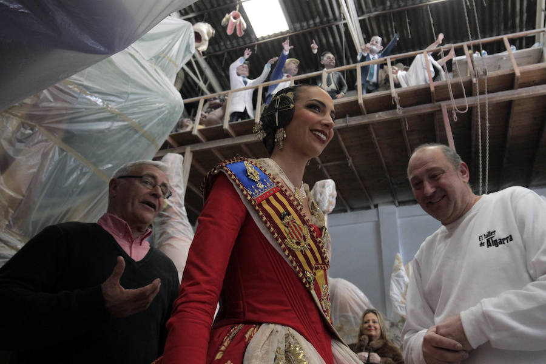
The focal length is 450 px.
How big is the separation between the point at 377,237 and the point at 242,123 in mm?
3936

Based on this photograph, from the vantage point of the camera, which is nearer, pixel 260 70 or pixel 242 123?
pixel 242 123

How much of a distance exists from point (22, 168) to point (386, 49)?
27.8 ft

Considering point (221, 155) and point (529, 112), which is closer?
point (529, 112)

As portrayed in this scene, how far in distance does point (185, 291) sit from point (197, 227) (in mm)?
237

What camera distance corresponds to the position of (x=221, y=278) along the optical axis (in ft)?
3.91

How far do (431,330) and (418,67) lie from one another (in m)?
7.43

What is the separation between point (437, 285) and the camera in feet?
5.95

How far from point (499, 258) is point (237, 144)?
23.9ft

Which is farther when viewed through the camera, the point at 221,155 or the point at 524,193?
the point at 221,155

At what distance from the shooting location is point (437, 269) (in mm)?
1818

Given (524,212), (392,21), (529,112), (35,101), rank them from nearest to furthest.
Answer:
(524,212), (35,101), (529,112), (392,21)

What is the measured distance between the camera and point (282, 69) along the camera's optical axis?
9.69 meters

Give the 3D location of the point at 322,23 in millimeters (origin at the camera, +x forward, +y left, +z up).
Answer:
(11039, -1217, 3904)

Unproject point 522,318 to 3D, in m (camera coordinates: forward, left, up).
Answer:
(1.40, -0.78, -0.43)

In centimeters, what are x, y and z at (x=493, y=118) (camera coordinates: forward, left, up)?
(782, -385, 111)

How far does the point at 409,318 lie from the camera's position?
6.15 ft

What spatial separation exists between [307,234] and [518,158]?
869 centimetres

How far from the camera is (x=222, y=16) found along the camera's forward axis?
1105cm

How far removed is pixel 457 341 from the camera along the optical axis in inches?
58.3

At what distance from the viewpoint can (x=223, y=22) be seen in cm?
988

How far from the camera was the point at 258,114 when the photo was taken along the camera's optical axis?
8266mm

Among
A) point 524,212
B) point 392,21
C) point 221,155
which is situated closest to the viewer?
point 524,212
